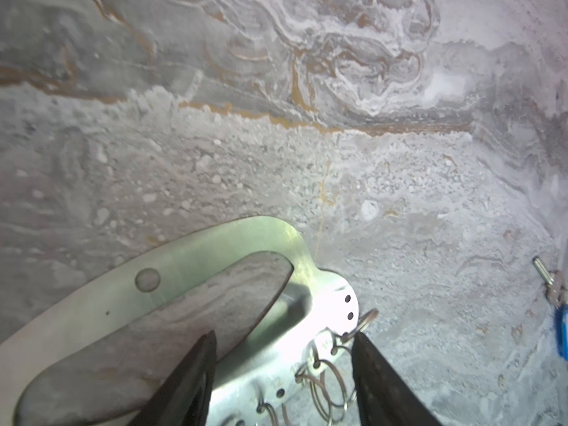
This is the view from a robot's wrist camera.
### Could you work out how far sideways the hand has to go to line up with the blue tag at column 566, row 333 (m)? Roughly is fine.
About 0.23 m right.

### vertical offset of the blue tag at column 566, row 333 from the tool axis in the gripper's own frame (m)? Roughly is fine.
It's 0.08 m down in the gripper's frame.

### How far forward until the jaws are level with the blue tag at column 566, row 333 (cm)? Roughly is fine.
The blue tag at column 566, row 333 is 7 cm ahead.

